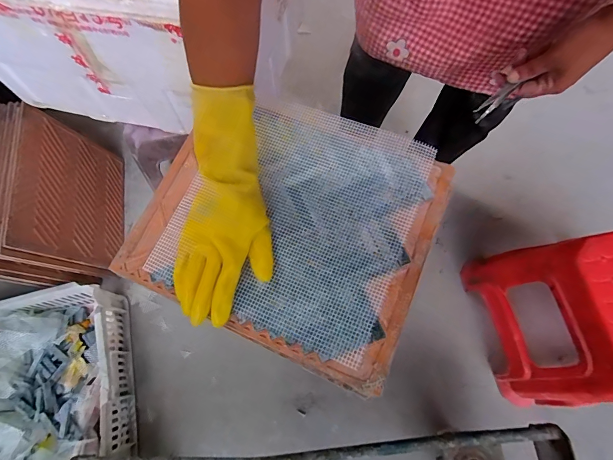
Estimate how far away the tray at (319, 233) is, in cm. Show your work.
Opposite edges: (170, 163), (417, 286)
Actual size ≈ 35.2 cm
Size in pixels = √((417 − 170)² + (286 − 163)²) = 276 px
Focal length ≈ 330 px
Depth = focal length × actual size / size in pixels = 330 × 35.2 / 276 = 42.1 cm
